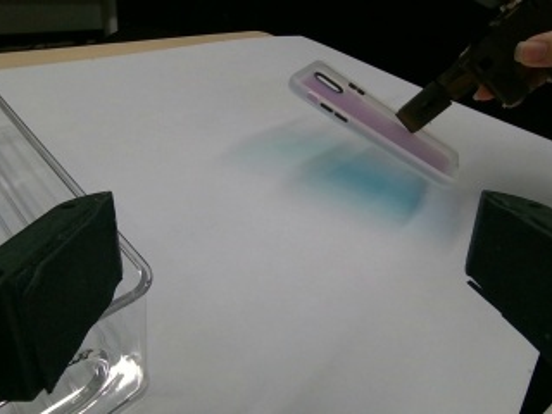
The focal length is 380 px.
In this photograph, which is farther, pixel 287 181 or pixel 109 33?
pixel 109 33

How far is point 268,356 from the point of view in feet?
0.63

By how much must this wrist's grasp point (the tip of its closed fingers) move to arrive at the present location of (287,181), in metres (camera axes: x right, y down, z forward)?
(0.001, -0.023, 0.203)

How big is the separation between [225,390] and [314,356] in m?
0.05

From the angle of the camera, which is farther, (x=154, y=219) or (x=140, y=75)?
(x=140, y=75)

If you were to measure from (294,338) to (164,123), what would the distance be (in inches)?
9.43

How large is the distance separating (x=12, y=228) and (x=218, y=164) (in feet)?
0.50

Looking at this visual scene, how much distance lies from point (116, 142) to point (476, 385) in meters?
0.31

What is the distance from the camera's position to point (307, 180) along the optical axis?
0.32 metres

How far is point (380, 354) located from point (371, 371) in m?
0.01

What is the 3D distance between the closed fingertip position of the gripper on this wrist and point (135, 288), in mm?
59

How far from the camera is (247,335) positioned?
19.8 cm

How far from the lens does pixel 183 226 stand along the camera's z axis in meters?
0.25

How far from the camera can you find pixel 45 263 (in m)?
0.06

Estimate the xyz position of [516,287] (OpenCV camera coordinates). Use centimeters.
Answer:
(5.1, 1.7, 8.0)

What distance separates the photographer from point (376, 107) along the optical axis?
0.33m

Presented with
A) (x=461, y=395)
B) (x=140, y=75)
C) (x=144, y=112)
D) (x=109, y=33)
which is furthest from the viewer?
(x=109, y=33)

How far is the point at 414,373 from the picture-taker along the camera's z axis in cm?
20.1

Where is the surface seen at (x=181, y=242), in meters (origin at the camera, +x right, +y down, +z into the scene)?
(-0.061, 0.023, 0.240)

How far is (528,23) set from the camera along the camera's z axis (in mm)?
250

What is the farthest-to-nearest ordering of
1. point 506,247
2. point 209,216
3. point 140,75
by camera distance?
point 140,75, point 209,216, point 506,247

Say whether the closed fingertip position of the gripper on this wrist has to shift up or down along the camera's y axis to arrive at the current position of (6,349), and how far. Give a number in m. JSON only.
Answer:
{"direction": "down", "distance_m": 0.021}

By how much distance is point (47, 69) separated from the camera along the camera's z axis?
0.39 m

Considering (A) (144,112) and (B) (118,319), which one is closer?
(B) (118,319)

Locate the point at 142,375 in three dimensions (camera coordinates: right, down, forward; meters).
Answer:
(-0.054, 0.068, 0.150)

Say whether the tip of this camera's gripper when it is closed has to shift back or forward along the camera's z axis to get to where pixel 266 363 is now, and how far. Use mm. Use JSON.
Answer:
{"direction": "forward", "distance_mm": 77}

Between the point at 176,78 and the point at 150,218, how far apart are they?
0.24 meters
